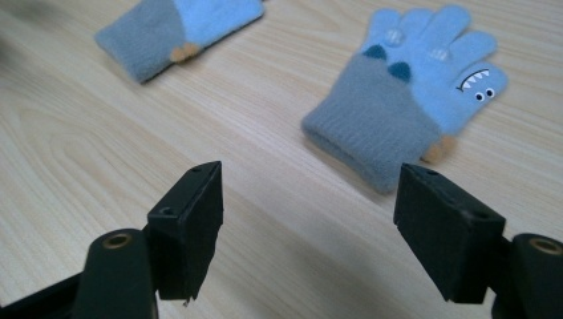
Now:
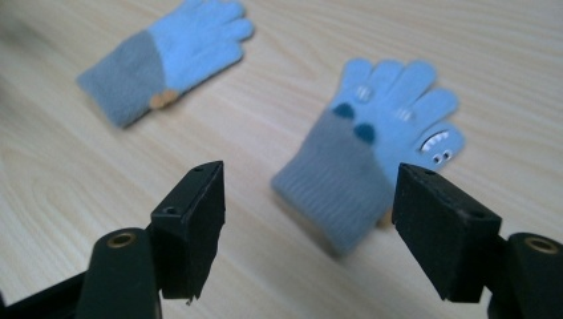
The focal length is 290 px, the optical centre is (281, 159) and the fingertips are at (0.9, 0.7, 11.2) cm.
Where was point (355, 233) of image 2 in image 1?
[398, 166]
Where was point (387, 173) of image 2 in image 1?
[427, 110]
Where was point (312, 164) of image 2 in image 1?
[346, 102]
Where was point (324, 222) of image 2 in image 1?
[364, 155]
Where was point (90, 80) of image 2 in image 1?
[109, 35]
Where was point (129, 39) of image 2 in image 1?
out of view
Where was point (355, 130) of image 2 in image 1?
[388, 71]
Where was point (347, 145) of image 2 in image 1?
[382, 85]
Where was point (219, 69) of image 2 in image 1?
[241, 25]
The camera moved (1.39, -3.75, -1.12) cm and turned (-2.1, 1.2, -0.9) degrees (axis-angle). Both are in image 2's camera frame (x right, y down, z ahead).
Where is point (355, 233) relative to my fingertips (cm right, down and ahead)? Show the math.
Same point in image 1: (398, 166)
Lens distortion: small
Without the rotation = (398, 166) rotated by (2.1, -1.2, 0.9) degrees = (391, 157)
Parallax in y = 157 − 233 = -76 px
Pixels from centre = 157 − 159 = -2 px
Depth = (focal length × move down − pixels from centre × move ahead) / parallax = (290 × (-3.75) − (-2) × (-1.12)) / (-76) = (-1087.5 − 2.24) / (-76) = -1089.74 / (-76) = 14.3 cm
Right of the camera = (x − centre x) × depth / focal length = (355 − 281) × 14.3 / 290 = 3.6 cm
Down from the camera = (y − centre y) × depth / focal length = (233 − 159) × 14.3 / 290 = 3.6 cm
Offset = (right, down, depth) − fingertips = (3.6, 3.6, 14.3) − (0.9, 0.7, 11.2) = (2.7, 2.9, 3.1) cm
Is that point where the fingertips would close? no
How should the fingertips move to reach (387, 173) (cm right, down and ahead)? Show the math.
Same point in image 1: (427, 110)
Lens distortion: small
Without the rotation = (427, 110) rotated by (2.1, -1.2, 0.9) degrees = (421, 102)
Parallax in y = 102 − 173 = -71 px
Pixels from centre = 102 − 159 = -57 px
Depth = (focal length × move down − pixels from centre × move ahead) / parallax = (290 × (-3.75) − (-57) × (-1.12)) / (-71) = (-1087.5 − 63.84) / (-71) = -1151.34 / (-71) = 16.2 cm
Right of the camera = (x − centre x) × depth / focal length = (387 − 281) × 16.2 / 290 = 5.9 cm
Down from the camera = (y − centre y) × depth / focal length = (173 − 159) × 16.2 / 290 = 0.8 cm
Offset = (right, down, depth) − fingertips = (5.9, 0.8, 16.2) − (0.9, 0.7, 11.2) = (5.0, 0.1, 5.0) cm
Is that point where the fingertips would close? no
